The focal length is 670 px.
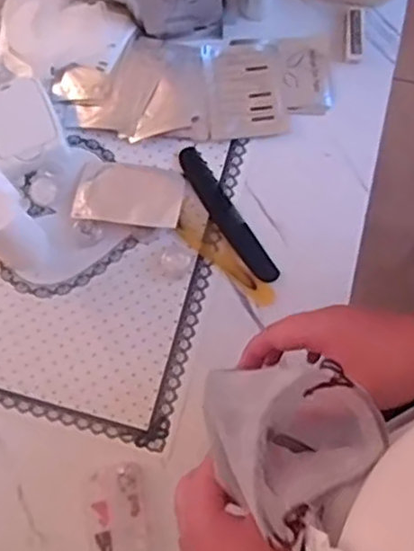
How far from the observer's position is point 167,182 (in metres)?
0.69

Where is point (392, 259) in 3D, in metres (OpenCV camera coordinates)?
(0.394, -0.035, 1.408)

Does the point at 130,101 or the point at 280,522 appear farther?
the point at 130,101

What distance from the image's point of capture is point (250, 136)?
0.70 meters

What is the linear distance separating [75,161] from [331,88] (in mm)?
284

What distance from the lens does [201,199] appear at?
2.255ft

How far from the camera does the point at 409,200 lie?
141.2 centimetres

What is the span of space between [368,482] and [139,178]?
0.38 m

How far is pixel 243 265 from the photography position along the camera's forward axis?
672mm

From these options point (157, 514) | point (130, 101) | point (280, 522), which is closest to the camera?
point (280, 522)

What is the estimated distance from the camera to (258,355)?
522 mm

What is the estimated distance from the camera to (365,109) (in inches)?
27.69

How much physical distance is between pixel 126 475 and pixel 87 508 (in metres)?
0.04

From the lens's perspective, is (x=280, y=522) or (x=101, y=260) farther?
(x=101, y=260)

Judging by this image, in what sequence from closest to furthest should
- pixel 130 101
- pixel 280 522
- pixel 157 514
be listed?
pixel 280 522 < pixel 157 514 < pixel 130 101

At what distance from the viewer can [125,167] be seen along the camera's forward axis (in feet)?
2.25

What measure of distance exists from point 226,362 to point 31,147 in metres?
0.29

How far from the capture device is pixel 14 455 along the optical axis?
25.23 inches

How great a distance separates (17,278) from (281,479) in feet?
1.12

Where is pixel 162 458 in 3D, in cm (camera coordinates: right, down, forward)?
(-4.0, 16.8, 63.6)

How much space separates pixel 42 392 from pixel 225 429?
0.25 meters

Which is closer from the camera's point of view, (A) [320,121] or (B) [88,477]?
(B) [88,477]

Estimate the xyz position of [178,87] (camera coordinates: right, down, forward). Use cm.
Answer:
(-3.0, -20.0, 70.1)
